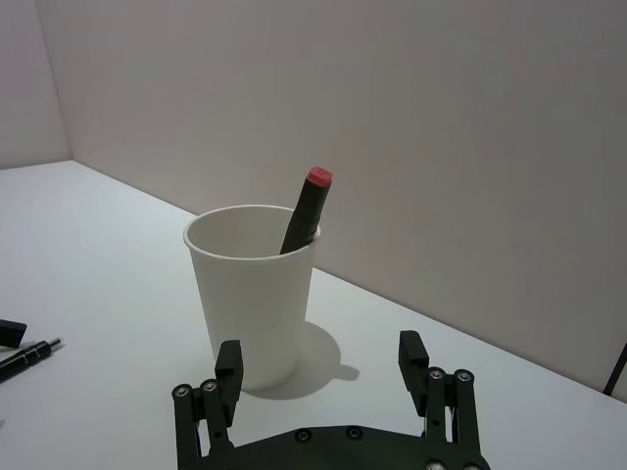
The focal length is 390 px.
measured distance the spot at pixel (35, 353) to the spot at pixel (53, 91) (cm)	67.4
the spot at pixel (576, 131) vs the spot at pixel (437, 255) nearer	spot at pixel (576, 131)
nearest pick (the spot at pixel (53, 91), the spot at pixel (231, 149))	spot at pixel (231, 149)
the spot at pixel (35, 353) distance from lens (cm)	28.3
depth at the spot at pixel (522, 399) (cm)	25.8
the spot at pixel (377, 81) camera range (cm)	30.7
